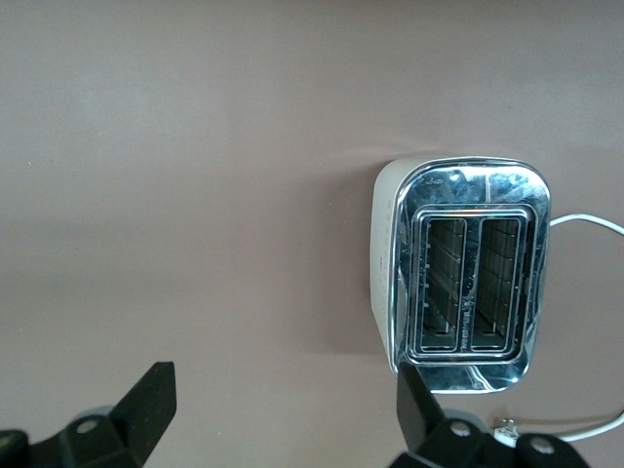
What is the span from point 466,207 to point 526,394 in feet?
1.378

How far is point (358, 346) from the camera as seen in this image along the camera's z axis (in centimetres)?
58.5

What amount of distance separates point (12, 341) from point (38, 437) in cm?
17.3

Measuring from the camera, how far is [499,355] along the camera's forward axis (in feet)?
1.275

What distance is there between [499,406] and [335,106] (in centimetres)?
53.4

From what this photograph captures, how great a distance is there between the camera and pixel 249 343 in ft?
1.922

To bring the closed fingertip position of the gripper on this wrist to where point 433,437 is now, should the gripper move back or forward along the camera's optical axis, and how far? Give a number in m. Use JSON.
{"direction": "back", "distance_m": 0.062}

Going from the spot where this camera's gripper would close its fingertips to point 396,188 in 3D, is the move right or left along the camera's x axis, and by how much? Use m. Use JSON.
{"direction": "right", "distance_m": 0.091}

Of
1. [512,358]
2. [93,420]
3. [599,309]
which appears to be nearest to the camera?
[93,420]

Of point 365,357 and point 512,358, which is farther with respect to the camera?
point 365,357

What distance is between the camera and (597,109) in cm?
50.9

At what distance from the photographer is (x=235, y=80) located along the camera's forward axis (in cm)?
50.7

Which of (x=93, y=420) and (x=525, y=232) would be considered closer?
(x=93, y=420)

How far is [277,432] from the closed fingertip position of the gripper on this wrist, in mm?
528

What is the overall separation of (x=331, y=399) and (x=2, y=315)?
1.730 feet

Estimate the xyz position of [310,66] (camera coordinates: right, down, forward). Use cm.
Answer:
(-0.5, -22.6, 50.3)

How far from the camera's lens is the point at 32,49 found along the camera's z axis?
502 mm

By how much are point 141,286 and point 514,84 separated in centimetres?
60.3

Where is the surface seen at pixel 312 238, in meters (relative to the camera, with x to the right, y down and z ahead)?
(-0.003, 0.004, 0.550)

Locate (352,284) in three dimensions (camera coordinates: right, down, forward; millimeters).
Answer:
(57, 73, 564)

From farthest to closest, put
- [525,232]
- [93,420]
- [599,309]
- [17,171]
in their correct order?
[599,309] → [17,171] → [525,232] → [93,420]

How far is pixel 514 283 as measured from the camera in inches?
14.93

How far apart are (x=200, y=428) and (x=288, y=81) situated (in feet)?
1.835

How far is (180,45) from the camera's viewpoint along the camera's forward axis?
0.499 metres

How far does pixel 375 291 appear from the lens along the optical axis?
0.483 meters

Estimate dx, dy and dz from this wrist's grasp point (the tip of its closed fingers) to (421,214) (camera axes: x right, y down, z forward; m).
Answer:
(0.113, -0.080, 0.196)
